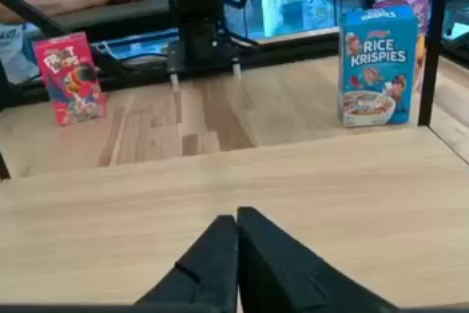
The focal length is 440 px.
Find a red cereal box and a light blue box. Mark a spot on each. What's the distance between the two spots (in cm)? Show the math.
Red cereal box: at (63, 54), depth ≈ 60.8 cm
Light blue box: at (378, 31), depth ≈ 45.0 cm
Difference in the image plane ≈ 37.5 cm
Depth difference = 60.8 - 45.0 = 15.8 cm
Total distance = sqrt(difference in the image plane^2 + depth difference^2) = sqrt(37.5^2 + 15.8^2) = 40.7 cm
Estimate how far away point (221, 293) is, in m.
0.064
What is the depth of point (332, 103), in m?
0.577
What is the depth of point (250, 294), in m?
0.087
